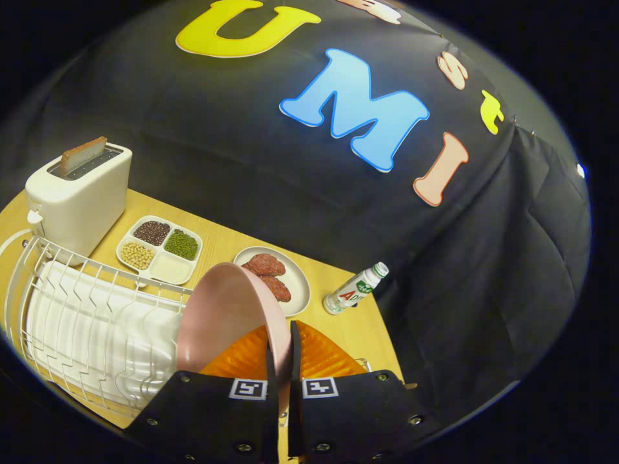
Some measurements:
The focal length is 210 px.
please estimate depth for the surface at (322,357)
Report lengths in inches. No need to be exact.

Approximately 3 inches.

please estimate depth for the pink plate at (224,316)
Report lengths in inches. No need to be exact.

Approximately 8 inches.

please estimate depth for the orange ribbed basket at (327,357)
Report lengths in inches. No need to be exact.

Approximately 4 inches.

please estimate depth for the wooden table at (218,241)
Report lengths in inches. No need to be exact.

Approximately 20 inches.

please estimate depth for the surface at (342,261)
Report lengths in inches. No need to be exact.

Approximately 30 inches.

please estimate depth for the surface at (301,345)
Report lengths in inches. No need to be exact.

Approximately 4 inches.

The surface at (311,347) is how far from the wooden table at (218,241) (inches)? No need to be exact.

Approximately 19 inches.

